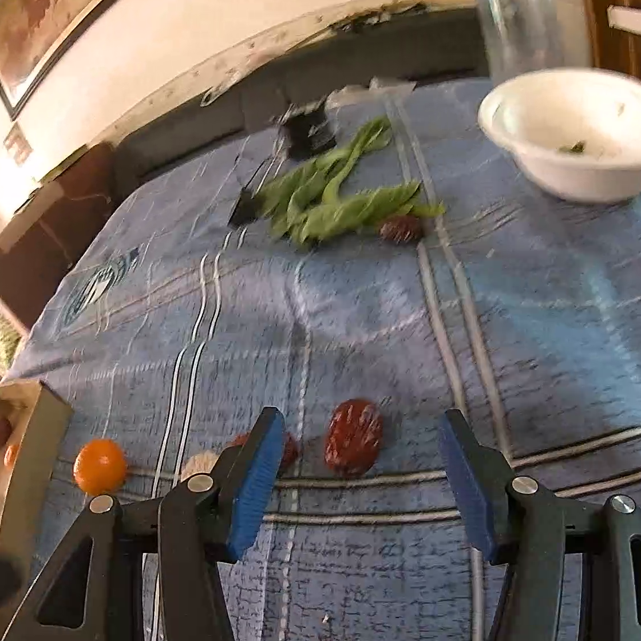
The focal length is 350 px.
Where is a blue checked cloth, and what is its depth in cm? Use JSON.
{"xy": [563, 323], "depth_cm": 13.2}
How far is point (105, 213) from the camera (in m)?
1.308
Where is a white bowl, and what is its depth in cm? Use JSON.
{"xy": [629, 126], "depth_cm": 17.4}
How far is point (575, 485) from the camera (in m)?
0.097
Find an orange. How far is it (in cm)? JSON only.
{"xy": [99, 470], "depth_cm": 14.1}
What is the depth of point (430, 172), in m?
0.261
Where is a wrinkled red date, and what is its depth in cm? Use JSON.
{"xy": [356, 423], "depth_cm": 13.4}
